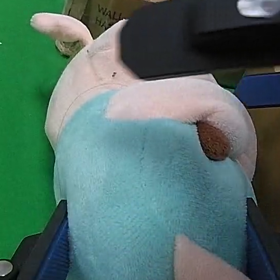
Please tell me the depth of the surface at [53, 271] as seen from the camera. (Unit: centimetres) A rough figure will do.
9 centimetres.

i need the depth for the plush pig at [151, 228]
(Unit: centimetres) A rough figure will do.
10 centimetres.

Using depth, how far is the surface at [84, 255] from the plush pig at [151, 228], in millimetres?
26 millimetres.

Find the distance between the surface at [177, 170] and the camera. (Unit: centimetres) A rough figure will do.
11 centimetres.

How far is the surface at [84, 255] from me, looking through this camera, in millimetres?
106 millimetres.

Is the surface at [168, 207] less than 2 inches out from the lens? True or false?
False.

